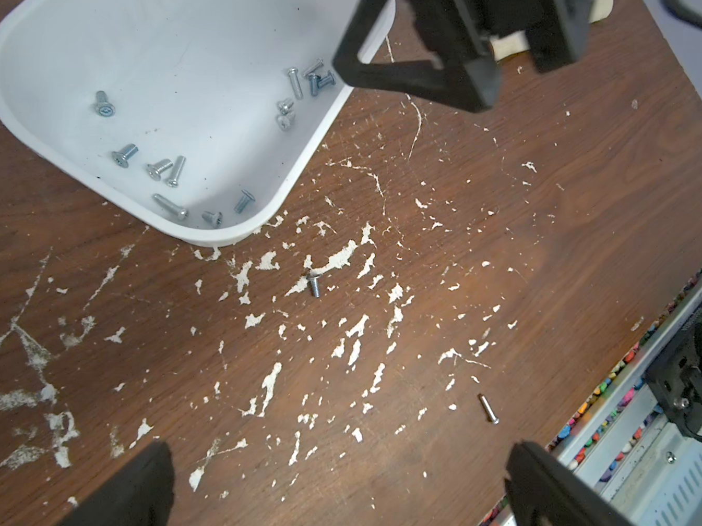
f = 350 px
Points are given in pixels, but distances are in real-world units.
The spot at 616,519 and the spot at 125,68 are three hundred twenty-seven millimetres apart.
The spot at 27,225 and the spot at 337,516 are two hundred sixty-eight millimetres apart.
The spot at 463,494 and the spot at 620,288 are two hundred fifty-eight millimetres apart.
The spot at 337,516 is at a depth of two hundred forty-one millimetres.
